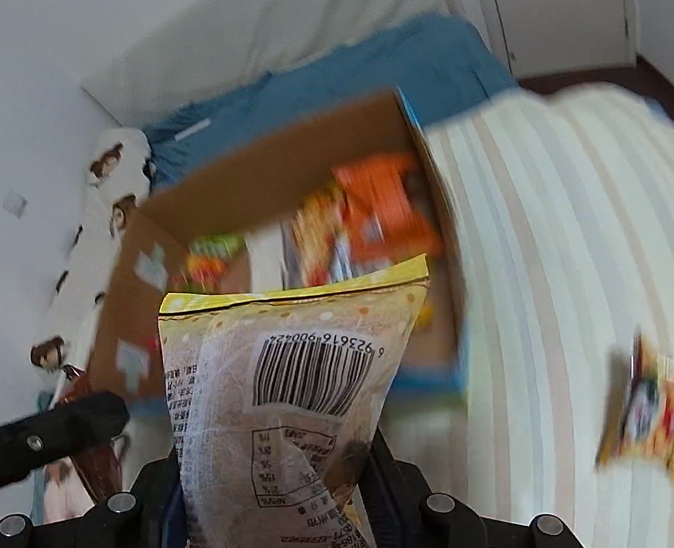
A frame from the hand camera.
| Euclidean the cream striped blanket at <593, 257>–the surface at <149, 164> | 158.2 centimetres |
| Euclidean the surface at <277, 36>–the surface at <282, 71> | 17.8 centimetres |
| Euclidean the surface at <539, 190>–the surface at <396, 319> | 31.9 centimetres |
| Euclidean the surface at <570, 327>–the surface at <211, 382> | 28.5 centimetres |
